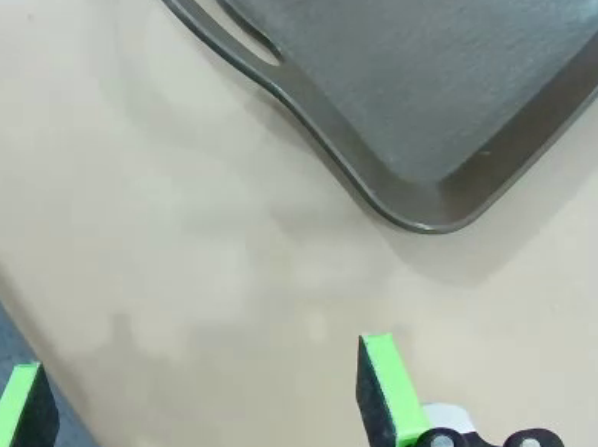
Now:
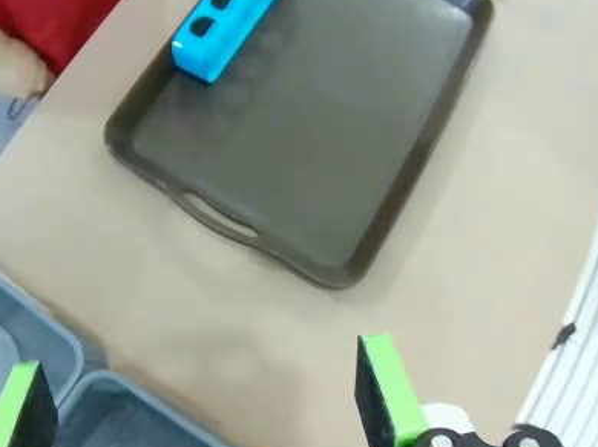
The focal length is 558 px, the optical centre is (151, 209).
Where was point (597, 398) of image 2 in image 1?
out of view
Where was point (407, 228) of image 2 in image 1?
[569, 161]
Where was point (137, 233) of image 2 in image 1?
[60, 7]
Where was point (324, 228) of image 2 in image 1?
[417, 97]
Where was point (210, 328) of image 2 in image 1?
[129, 219]
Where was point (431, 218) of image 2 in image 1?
out of view
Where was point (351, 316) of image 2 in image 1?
[414, 293]
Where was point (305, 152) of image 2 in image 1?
out of view
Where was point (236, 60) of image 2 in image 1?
out of view
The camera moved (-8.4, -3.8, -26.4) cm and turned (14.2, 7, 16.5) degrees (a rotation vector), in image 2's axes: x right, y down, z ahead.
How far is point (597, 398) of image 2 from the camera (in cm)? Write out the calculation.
In image 1: out of view, so can't triangulate
Depth by eye ≈ 51.9 cm
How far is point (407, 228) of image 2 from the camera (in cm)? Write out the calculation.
In image 1: (569, 161)
Lens distortion: too large to triangulate
Depth by eye ≈ 49.9 cm
